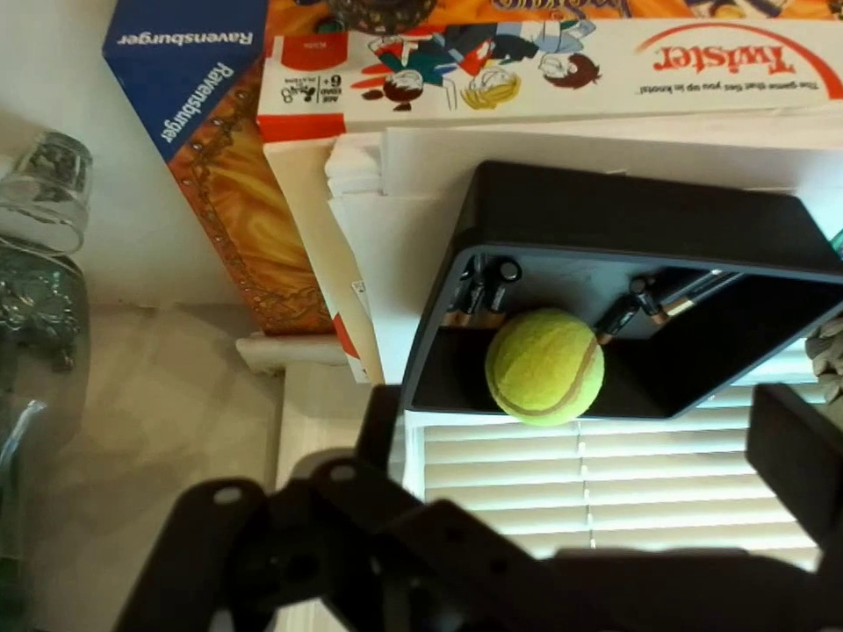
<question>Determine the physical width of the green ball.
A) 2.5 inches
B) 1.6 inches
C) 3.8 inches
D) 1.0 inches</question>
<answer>A)</answer>
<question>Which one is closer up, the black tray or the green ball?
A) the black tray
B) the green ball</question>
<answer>A)</answer>
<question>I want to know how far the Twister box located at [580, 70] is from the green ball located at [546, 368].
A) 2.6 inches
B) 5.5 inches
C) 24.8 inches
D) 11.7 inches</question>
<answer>B)</answer>
